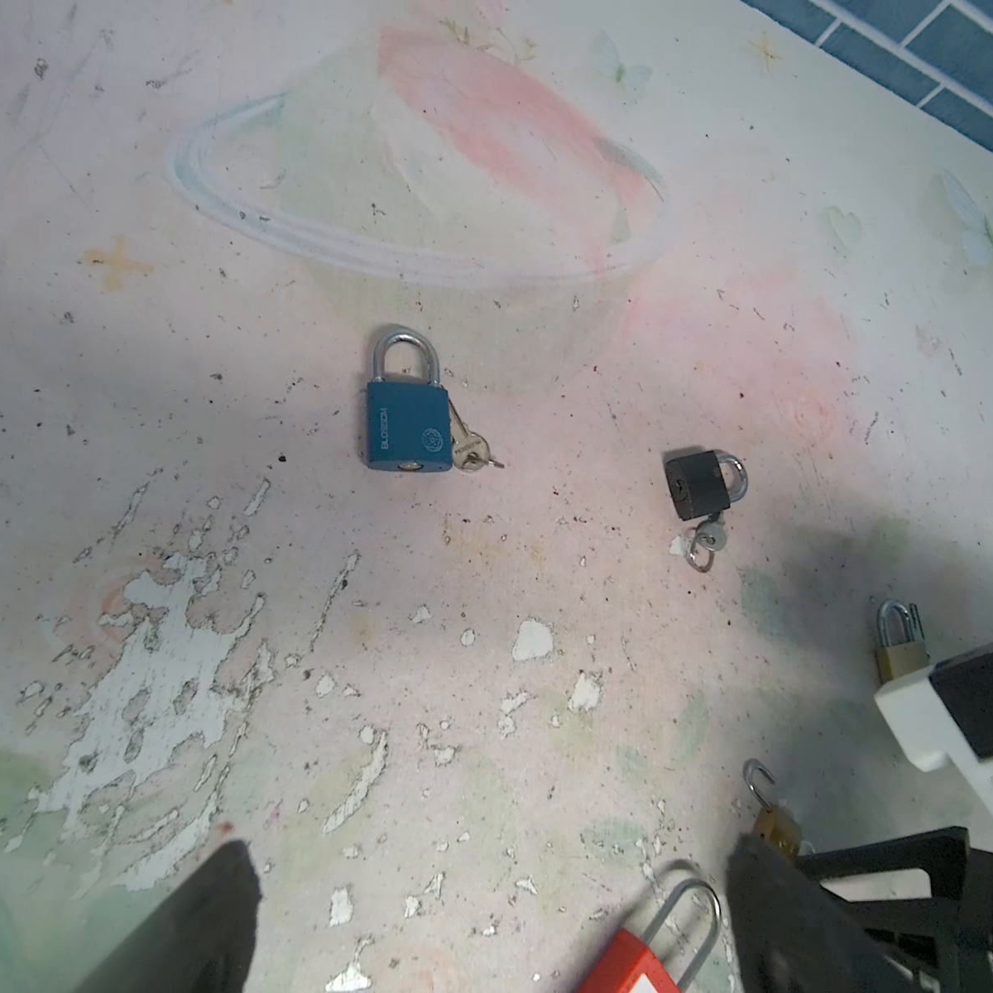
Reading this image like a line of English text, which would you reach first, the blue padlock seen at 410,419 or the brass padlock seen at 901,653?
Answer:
The blue padlock
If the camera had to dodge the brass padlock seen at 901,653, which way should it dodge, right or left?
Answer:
Left
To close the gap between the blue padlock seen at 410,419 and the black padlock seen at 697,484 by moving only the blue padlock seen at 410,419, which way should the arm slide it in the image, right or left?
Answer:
Right
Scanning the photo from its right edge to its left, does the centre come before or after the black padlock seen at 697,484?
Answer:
After
